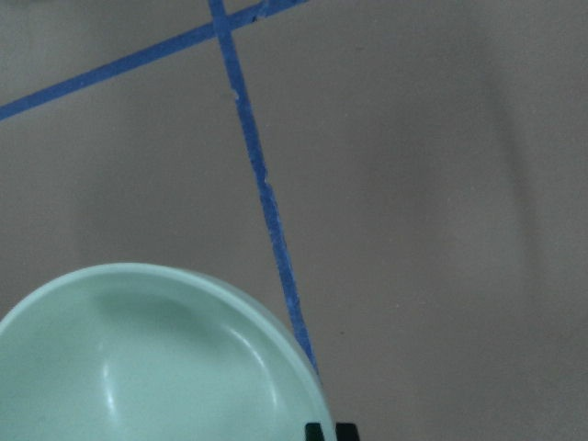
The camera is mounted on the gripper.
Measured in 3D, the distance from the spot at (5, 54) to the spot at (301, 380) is 327 millimeters.
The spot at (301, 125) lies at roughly 270 millimeters from the camera.
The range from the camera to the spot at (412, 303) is 267 millimeters.
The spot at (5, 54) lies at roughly 321 millimeters from the camera.
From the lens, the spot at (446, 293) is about 261 millimeters away.
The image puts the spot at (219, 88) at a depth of 280 millimeters.
